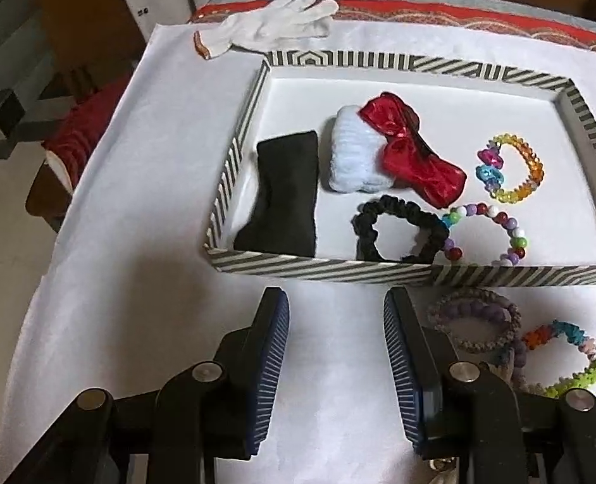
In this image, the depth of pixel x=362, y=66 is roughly 14 inches.
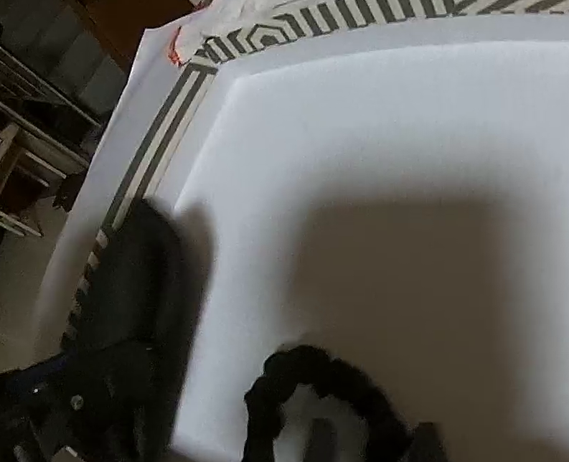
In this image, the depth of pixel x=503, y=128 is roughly 6 inches.
